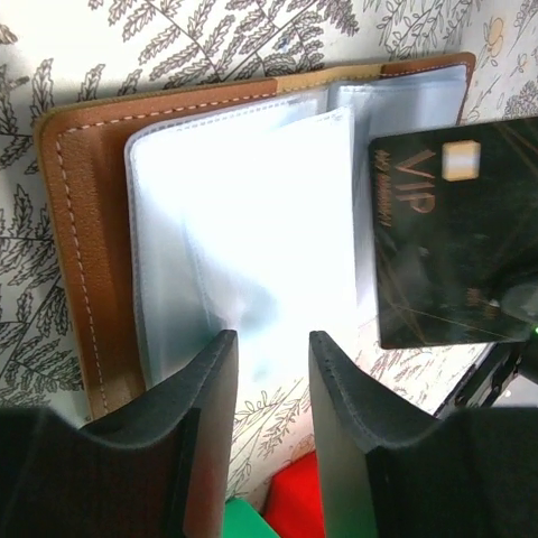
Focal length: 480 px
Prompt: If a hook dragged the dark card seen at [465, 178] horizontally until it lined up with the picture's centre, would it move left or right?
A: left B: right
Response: A

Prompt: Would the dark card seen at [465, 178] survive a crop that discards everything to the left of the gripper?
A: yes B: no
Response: A

